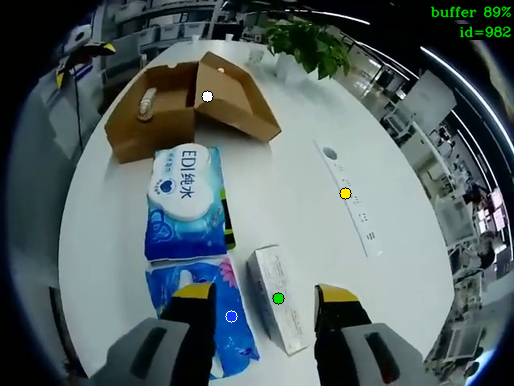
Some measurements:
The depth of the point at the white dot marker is 0.26 meters.
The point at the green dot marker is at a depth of 0.14 meters.
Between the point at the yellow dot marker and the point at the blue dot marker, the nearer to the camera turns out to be the point at the blue dot marker.
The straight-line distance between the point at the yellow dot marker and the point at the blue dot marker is 0.31 meters.
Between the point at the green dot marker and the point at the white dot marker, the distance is 0.32 meters.
